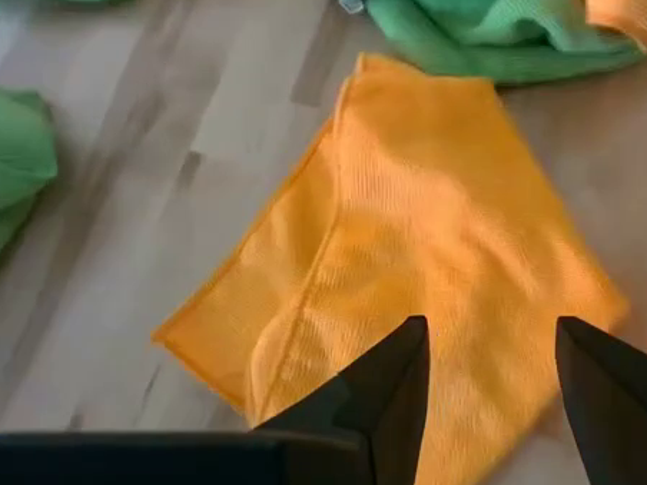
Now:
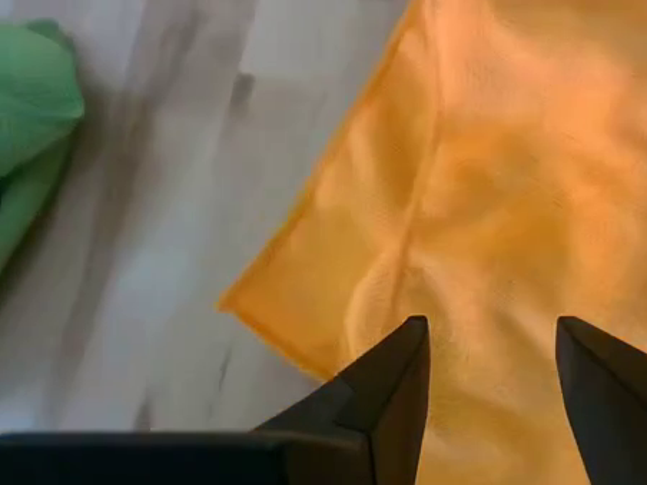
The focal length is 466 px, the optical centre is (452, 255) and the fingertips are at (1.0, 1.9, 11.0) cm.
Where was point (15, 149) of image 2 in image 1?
out of view
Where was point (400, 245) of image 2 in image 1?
[298, 302]
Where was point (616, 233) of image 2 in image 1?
[453, 307]
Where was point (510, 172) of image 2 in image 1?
[383, 256]
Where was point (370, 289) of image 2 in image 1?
[272, 334]
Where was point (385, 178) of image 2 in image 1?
[294, 248]
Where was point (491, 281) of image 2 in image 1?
[362, 336]
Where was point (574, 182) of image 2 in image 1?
[428, 268]
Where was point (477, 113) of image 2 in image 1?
[365, 209]
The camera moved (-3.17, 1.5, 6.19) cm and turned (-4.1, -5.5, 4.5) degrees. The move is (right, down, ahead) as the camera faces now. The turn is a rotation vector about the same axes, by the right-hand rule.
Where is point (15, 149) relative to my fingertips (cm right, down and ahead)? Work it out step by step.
Match in image 1: out of view, so can't triangulate
Estimated depth ≈ 17.5 cm
Right of the camera ≈ -16.7 cm
Down from the camera ≈ -4.0 cm
Offset = (right, down, depth) - fingertips = (-16.7, -4.0, 17.5) - (1.0, 1.9, 11.0) = (-17.7, -5.9, 6.5) cm
Is that point where the fingertips would close? no
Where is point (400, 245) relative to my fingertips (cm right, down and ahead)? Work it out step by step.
Match in image 1: (298, 302)
Lens distortion: small
Corrected for the turn = (298, 302) rotated by (4.1, 5.5, -4.5) degrees = (350, 278)
Parallax in x = 350 - 400 = -50 px
Pixels from centre = 350 - 452 = -102 px
Depth = (focal length · move right - pixels from centre · move ahead) / parallax = (466 · (-3.17) - (-102) · 6.19) / (-50) = (-1477.22 - (-631.38)) / (-50) = -845.84 / (-50) = 16.9 cm
Right of the camera = (x - centre x) · depth / focal length = (400 - 452) · 16.9 / 466 = -1.9 cm
Down from the camera = (y - centre y) · depth / focal length = (245 - 255) · 16.9 / 466 = -0.4 cm
Offset = (right, down, depth) - fingertips = (-1.9, -0.4, 16.9) - (1.0, 1.9, 11.0) = (-2.9, -2.3, 5.9) cm
Is that point where the fingertips would close? no
